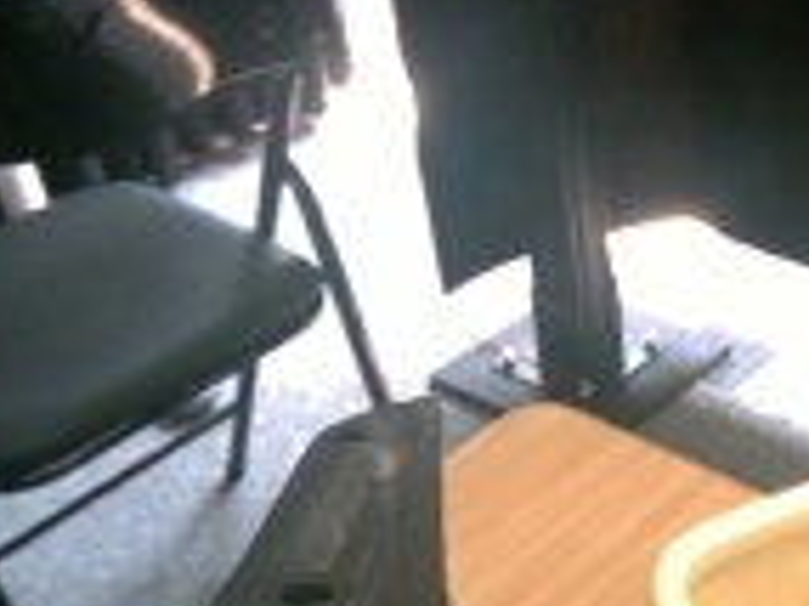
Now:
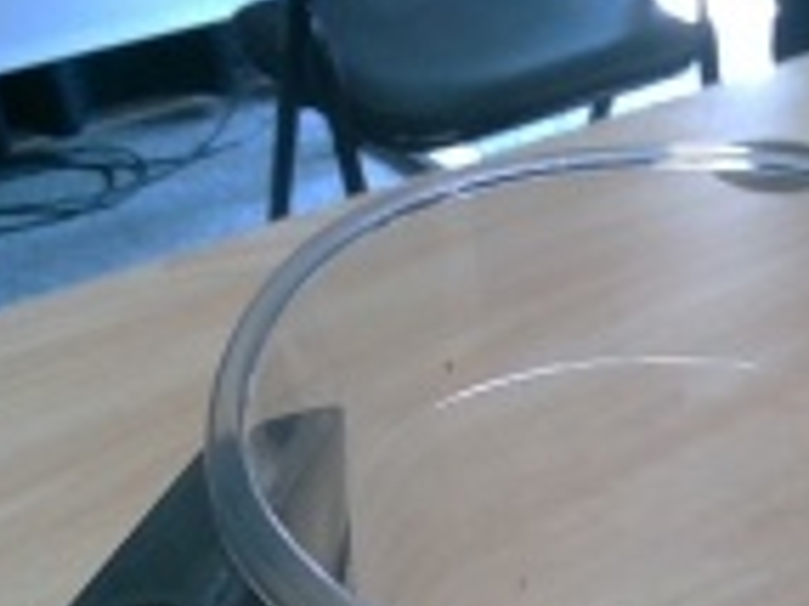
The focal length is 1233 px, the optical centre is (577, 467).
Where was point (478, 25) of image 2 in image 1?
[76, 314]
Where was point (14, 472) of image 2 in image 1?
out of view
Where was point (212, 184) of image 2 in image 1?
out of view
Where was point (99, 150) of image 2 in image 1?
out of view
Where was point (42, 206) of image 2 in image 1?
out of view
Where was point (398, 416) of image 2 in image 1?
out of view
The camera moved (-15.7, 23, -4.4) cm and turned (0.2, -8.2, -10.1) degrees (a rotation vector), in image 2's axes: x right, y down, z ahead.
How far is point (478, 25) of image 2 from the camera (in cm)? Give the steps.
Match in image 1: (76, 314)
Lens distortion: small
With the camera's turn undone = (76, 314) rotated by (-0.2, 8.2, 10.1) degrees = (303, 258)
Disparity in y = 258 - 25 = 233 px
Pixels from centre = 258 - 467 = -209 px
Depth = (focal length * move down - pixels from centre * move ahead) / disparity = (1233 * 23 - (-209) * (-4.4)) / 233 = (28359 - 919.6) / 233 = 27439.4 / 233 = 117.8 cm
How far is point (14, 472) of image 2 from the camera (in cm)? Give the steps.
Match in image 1: out of view, so can't triangulate
Depth: about 35.6 cm
